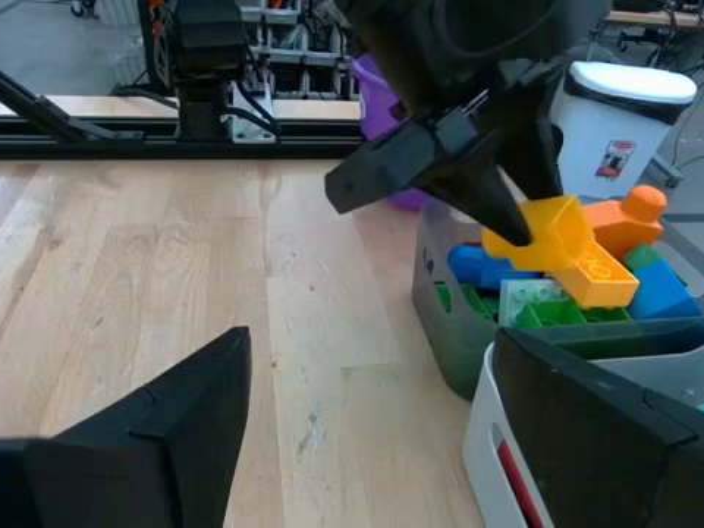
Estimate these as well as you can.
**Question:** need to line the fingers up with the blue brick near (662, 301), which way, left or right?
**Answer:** right

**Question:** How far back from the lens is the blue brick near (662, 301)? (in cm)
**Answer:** approximately 28 cm

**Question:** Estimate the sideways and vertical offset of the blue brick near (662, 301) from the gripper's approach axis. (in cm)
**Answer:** right by 19 cm, down by 6 cm

